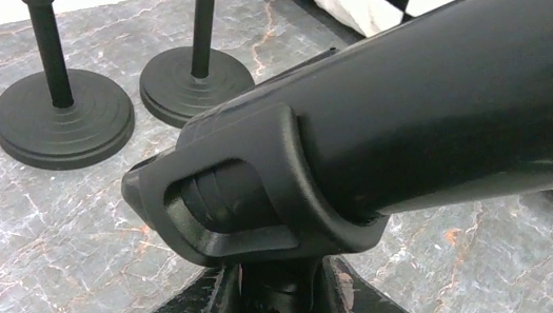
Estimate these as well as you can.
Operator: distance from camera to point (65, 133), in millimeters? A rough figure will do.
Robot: 372
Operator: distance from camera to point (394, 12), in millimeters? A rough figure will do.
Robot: 463
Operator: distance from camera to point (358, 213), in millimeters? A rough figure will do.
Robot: 83
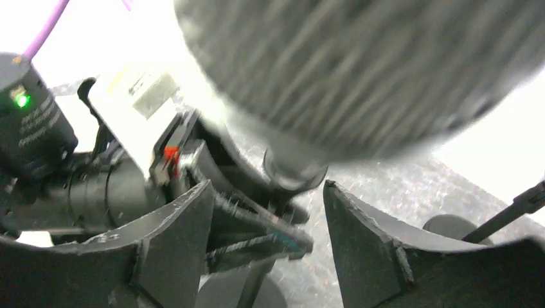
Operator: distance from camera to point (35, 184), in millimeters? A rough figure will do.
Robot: 169
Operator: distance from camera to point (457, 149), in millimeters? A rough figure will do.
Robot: 569
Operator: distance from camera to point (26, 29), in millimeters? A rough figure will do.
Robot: 546
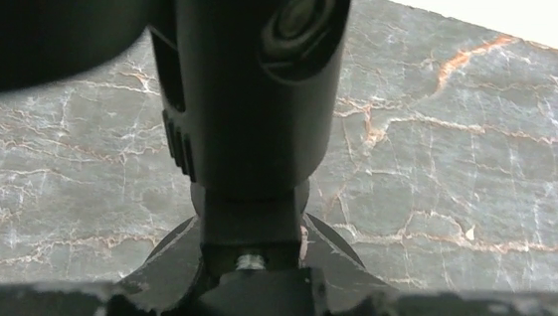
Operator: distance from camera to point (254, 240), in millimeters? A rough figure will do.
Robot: 86
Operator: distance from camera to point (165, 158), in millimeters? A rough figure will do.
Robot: 231
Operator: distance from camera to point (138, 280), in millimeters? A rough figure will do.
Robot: 77
